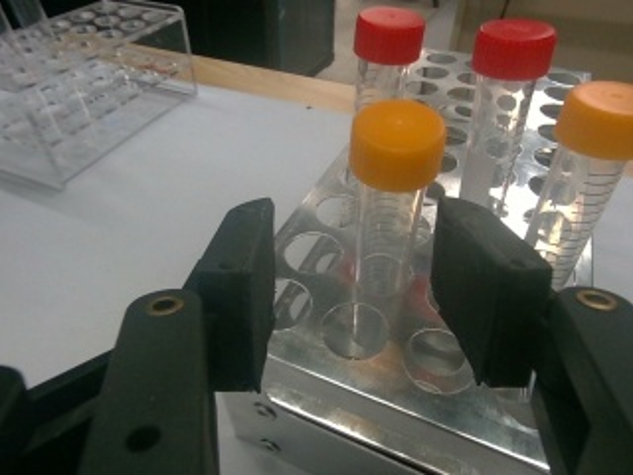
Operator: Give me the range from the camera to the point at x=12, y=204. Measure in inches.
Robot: About 10.8 in.
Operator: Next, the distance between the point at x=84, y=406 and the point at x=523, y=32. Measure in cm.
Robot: About 13.2 cm.
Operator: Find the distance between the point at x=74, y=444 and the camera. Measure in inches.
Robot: About 2.5 in.
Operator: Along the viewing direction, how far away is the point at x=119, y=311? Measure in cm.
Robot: About 21.5 cm.
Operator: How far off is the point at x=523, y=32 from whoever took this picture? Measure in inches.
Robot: About 4.5 in.
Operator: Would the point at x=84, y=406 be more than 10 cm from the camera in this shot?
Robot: No.
